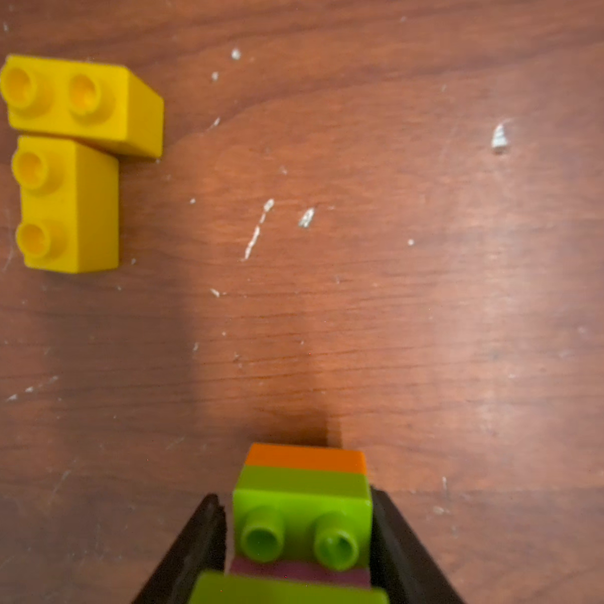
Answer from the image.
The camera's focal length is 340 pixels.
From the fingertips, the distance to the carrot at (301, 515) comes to 0.018 metres.
